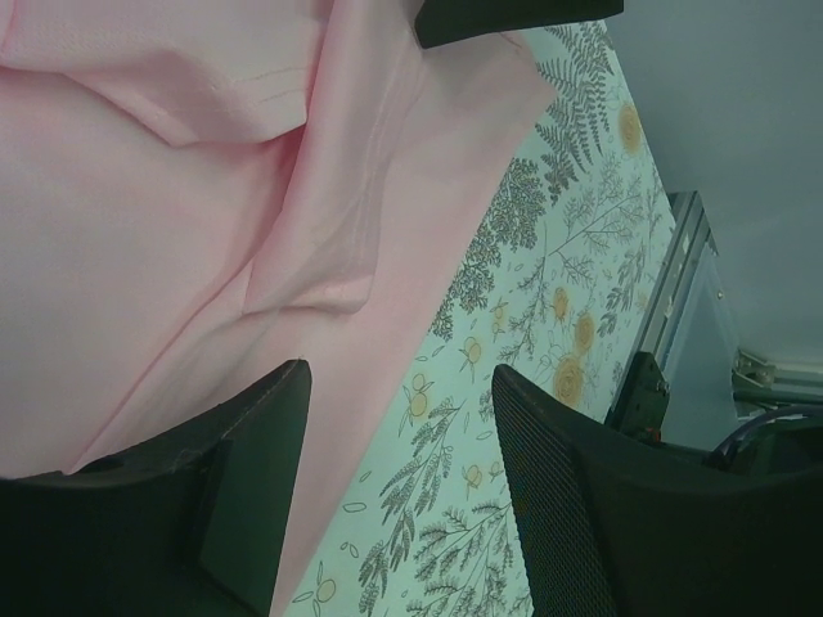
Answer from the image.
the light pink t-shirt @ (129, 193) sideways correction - 8.2cm left.
